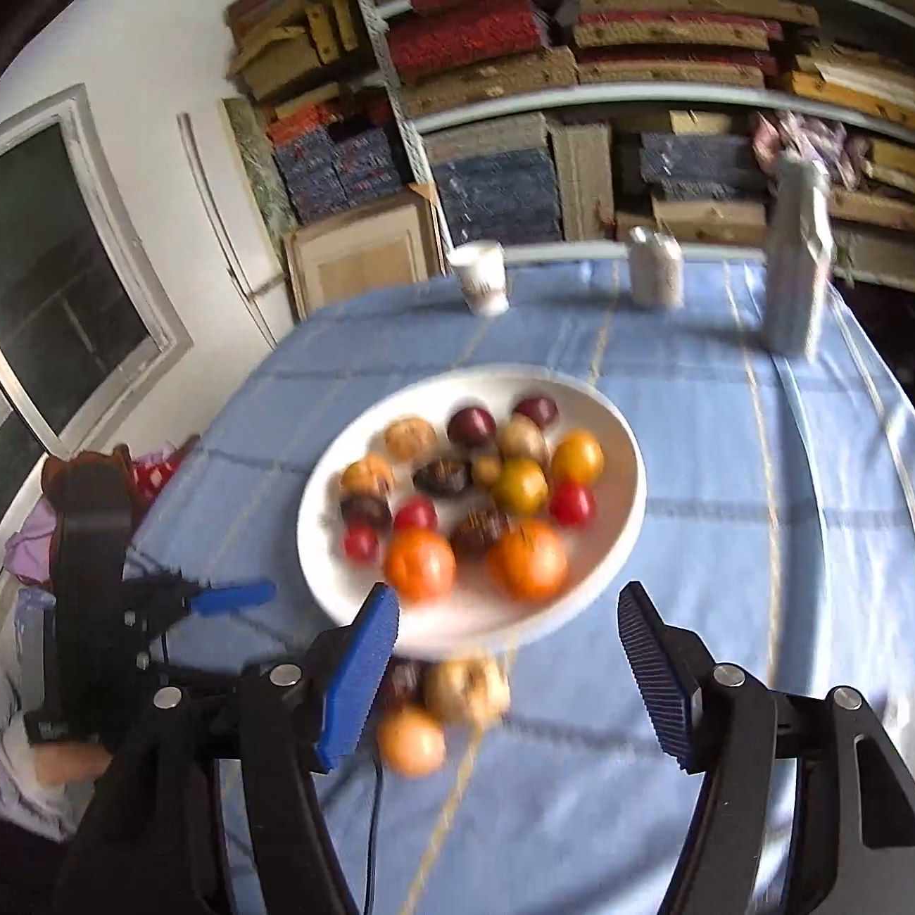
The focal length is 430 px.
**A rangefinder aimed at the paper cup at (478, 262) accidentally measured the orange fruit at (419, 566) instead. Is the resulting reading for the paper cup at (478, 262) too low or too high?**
too low

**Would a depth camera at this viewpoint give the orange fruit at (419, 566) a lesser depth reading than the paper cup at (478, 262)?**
yes

